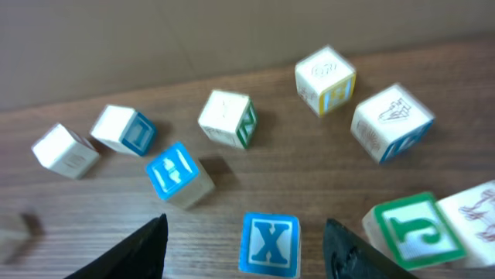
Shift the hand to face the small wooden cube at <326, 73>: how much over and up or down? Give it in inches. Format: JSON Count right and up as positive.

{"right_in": 2.2, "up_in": 1.6}

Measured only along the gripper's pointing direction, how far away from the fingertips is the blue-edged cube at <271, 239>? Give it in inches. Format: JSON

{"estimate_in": 1.0}

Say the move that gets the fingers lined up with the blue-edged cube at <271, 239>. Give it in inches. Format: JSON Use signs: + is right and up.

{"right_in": 0.5, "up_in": -1.2}

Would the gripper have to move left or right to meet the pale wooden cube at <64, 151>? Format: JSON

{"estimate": "left"}

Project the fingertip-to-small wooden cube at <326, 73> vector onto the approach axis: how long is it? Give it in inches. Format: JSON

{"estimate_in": 4.1}

